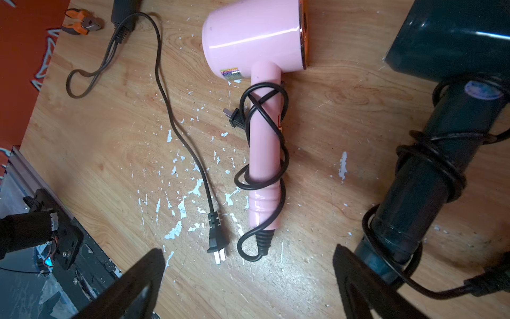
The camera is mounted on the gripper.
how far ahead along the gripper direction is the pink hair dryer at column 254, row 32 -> 14.7 cm
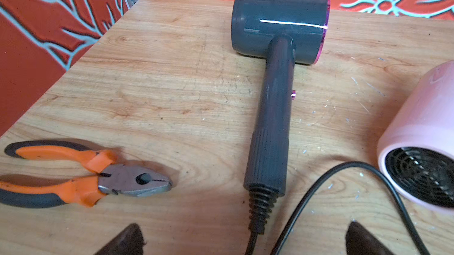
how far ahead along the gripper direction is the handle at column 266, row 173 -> 5.8 cm
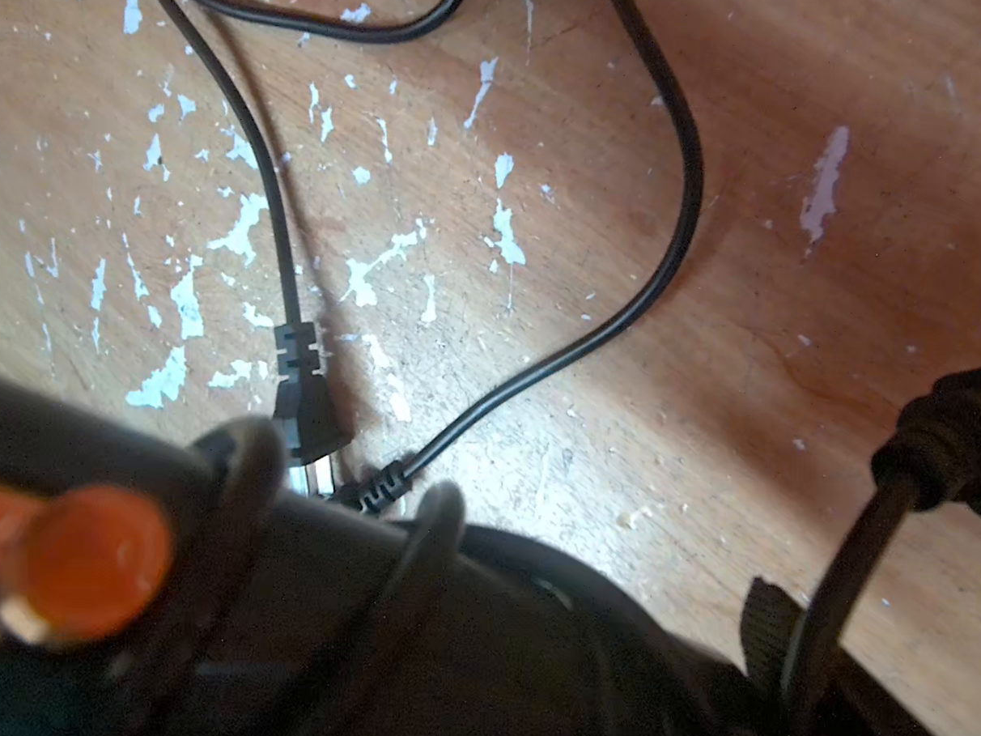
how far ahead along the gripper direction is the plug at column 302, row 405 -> 8.3 cm
